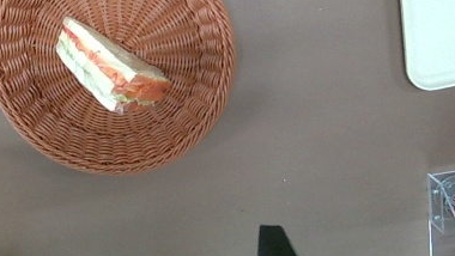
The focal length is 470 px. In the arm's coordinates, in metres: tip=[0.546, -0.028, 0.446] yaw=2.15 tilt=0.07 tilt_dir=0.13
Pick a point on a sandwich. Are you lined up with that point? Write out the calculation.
Sandwich: at (110, 66)
Going straight down, the gripper lands at: (158, 47)
Error right in the picture ~ -0.047 m
Error up in the picture ~ -0.005 m
Picture right, in the arm's axes = (cos(yaw), sin(yaw)) = (cos(2.15), sin(2.15)) = (-0.547, 0.837)
Picture up, in the arm's axes = (-sin(yaw), cos(yaw)) = (-0.837, -0.547)
Move = error right * picture right + error up * picture up = -0.047 * (-0.547, 0.837) + (-0.005) * (-0.837, -0.547) = (0.030, -0.037) m
Goal = tip + move = (0.546, -0.028) + (0.030, -0.037) = (0.576, -0.065) m
Distance to move = sqrt(0.030**2 + (-0.037)**2) = 0.048 m
Lined up (within 0.02 m)? 0.048 >= 0.02, so no
